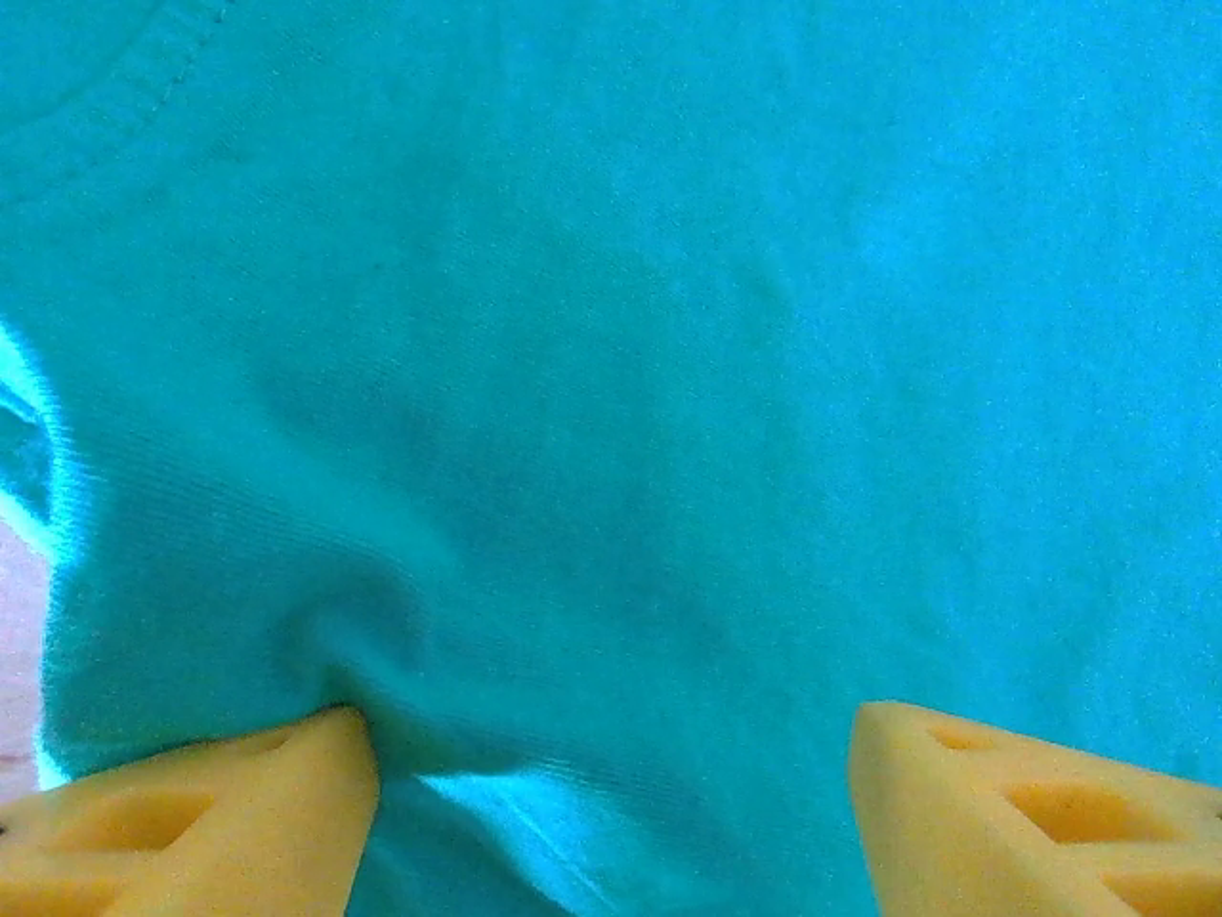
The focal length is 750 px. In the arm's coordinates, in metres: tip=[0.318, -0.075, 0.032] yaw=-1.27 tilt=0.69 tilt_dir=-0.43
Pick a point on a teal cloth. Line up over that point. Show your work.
Teal cloth: pixel (631, 383)
Where the gripper would land: (580, 729)
Error right in the picture ≈ 0.010 m
Error up in the picture ≈ 0.047 m
Picture right, in the arm's axes = (cos(yaw), sin(yaw)) = (cos(-1.27), sin(-1.27)) = (0.296, -0.955)
Picture up, in the arm's axes = (-sin(yaw), cos(yaw)) = (0.955, 0.296)
Move = error right × picture right + error up × picture up = 0.010 × (0.296, -0.955) + 0.047 × (0.955, 0.296) = (0.048, 0.004) m
Goal = tip + move = (0.318, -0.075) + (0.048, 0.004) = (0.366, -0.071) m
Distance to move = √(0.048² + 0.004²) = 0.048 m
Lined up already (within 0.02 m)? 0.048 ≥ 0.02, so no
